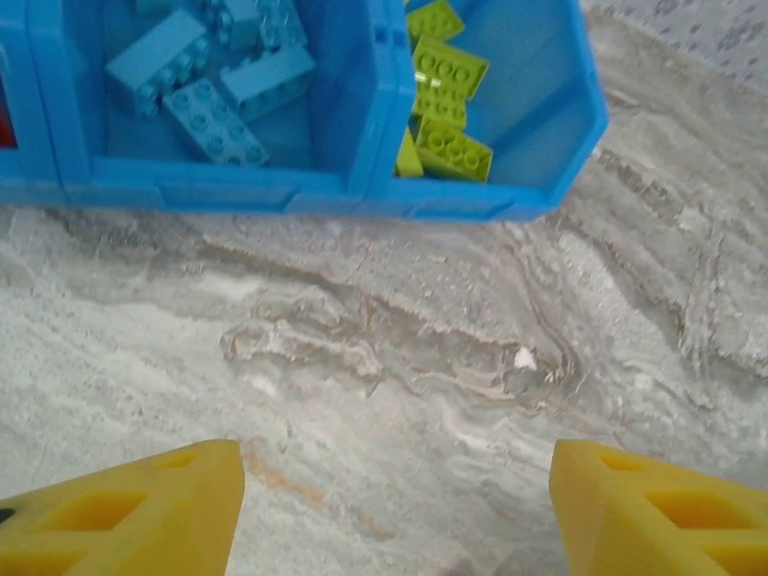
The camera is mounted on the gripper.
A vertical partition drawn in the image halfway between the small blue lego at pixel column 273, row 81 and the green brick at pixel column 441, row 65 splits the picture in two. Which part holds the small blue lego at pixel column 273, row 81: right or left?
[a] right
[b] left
[b]
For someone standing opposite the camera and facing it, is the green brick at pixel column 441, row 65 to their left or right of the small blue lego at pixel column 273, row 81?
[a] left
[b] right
[a]
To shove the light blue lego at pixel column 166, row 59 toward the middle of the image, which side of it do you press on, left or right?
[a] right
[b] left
[b]
